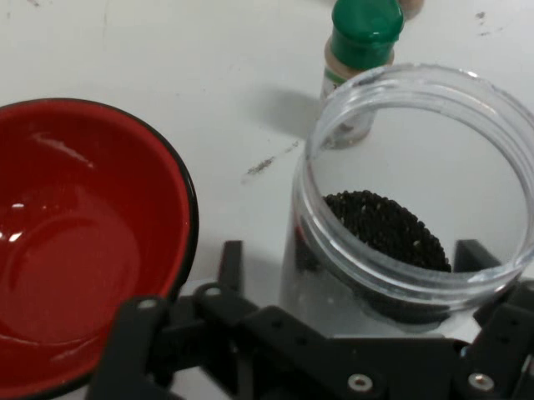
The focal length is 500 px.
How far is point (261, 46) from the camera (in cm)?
37.6
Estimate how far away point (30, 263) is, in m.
0.288
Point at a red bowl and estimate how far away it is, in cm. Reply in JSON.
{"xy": [98, 212], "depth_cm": 30.0}
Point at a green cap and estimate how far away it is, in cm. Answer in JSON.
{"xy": [368, 25], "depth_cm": 24.8}
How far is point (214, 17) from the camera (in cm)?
38.8
